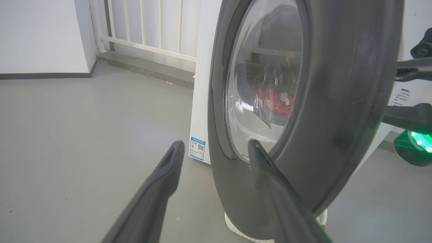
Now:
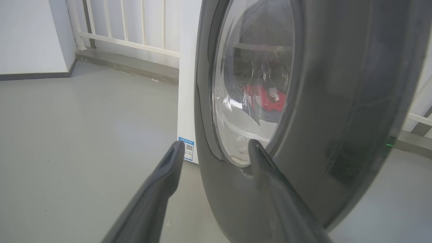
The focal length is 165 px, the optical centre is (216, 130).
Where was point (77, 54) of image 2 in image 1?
[97, 56]
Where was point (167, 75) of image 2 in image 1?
[181, 78]
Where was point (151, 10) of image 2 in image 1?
[169, 16]
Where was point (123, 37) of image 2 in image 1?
[140, 41]
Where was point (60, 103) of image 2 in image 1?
[81, 101]
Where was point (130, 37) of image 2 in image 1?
[147, 42]
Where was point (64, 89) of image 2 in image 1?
[85, 89]
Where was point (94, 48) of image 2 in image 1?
[113, 51]
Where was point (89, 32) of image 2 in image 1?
[110, 36]
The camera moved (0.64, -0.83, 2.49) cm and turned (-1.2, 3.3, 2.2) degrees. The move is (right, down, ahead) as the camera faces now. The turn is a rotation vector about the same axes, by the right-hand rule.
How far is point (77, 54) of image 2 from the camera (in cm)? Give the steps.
Match in image 1: (97, 56)
Lens distortion: too large to triangulate
Estimated depth ≈ 153.0 cm
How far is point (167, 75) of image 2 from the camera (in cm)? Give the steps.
Match in image 1: (181, 78)
Lens distortion: small
Corrected for the turn = (181, 78) rotated by (1.2, -3.3, -2.2) degrees = (169, 75)
Disparity in x = 169 − 167 = 2 px, too small to triangulate
Estimated depth ≈ 139.2 cm
